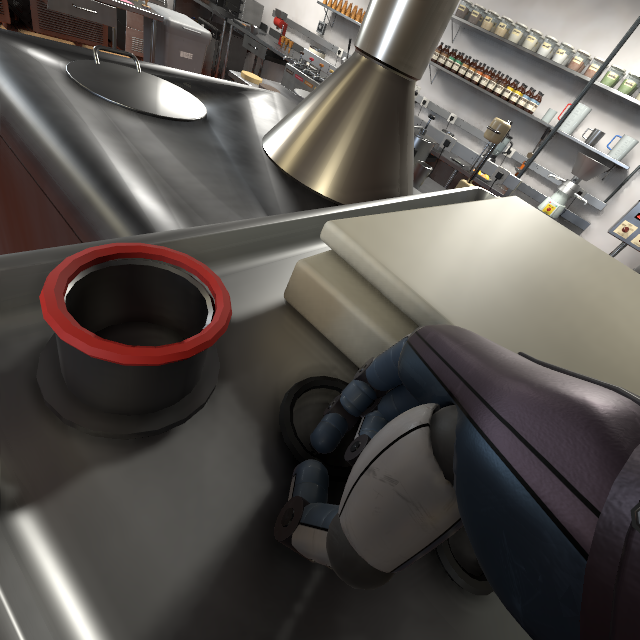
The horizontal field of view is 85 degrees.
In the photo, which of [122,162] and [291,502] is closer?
[291,502]

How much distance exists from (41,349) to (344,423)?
0.121m

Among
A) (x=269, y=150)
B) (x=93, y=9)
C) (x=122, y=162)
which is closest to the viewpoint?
(x=122, y=162)

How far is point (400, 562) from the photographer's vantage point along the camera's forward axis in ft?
0.252

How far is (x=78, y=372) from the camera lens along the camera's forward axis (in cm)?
10.9

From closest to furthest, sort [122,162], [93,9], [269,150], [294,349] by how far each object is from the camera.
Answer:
[294,349] → [122,162] → [269,150] → [93,9]

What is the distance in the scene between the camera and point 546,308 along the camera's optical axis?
0.237 m

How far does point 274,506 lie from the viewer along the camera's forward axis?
4.90 inches

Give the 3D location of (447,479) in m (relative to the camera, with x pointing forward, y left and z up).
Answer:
(0.070, -0.026, -0.032)

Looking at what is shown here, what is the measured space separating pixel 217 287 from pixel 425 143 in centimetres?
227.9

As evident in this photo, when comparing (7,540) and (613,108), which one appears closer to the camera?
(7,540)

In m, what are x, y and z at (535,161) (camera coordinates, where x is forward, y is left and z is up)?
(3.441, -2.139, 1.573)

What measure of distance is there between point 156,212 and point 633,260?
165.85 inches

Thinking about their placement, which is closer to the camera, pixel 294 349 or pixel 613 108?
pixel 294 349

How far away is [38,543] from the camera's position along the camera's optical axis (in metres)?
0.094

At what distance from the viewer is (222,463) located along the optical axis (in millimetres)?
128

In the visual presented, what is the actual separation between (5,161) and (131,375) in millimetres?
465

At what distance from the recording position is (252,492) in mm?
125

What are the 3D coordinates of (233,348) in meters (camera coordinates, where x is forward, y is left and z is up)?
(0.168, 0.042, -0.014)

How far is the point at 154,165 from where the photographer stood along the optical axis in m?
0.370

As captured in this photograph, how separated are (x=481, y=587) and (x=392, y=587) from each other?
1.33 inches

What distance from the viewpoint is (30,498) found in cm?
10.0

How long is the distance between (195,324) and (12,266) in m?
0.067
